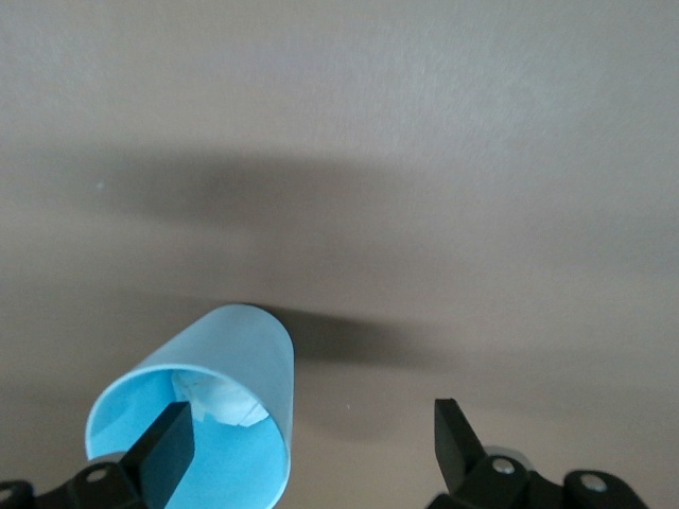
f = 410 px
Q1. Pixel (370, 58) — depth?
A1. ~0.185 m.

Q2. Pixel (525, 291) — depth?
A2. ~0.210 m.

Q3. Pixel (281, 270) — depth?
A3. ~0.213 m.

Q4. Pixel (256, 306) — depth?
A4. ~0.219 m.

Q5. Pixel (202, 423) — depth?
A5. ~0.205 m.

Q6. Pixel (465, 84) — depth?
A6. ~0.186 m.

